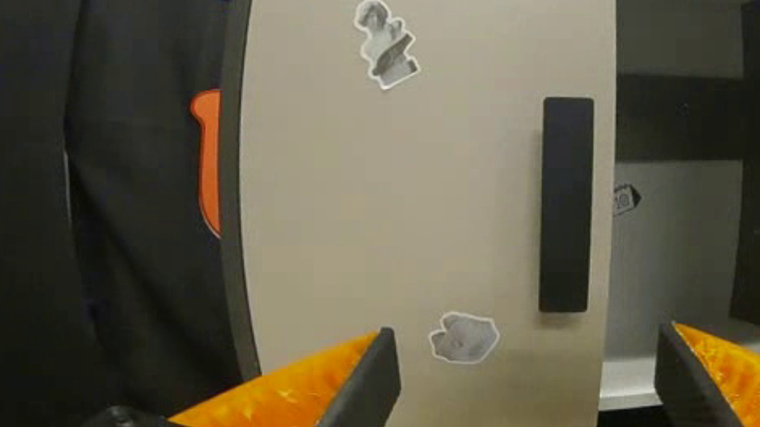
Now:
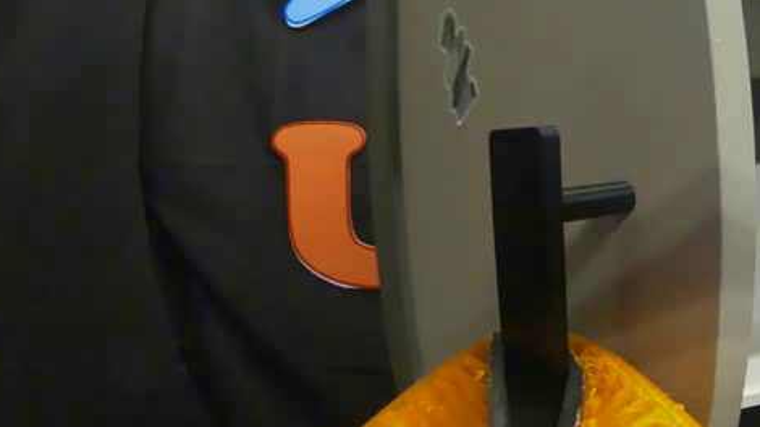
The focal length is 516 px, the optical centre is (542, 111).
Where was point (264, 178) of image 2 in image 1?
[180, 141]
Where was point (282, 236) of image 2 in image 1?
[191, 199]
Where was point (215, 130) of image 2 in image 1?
[140, 92]
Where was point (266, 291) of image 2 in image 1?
[172, 253]
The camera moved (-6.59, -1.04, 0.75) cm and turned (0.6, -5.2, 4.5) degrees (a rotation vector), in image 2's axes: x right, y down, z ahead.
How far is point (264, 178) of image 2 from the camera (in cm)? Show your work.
In image 1: (180, 141)
Lens distortion: too large to triangulate
Estimated depth ≈ 61.9 cm
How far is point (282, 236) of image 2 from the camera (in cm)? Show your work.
In image 1: (191, 199)
Lens distortion: too large to triangulate
Estimated depth ≈ 60.6 cm
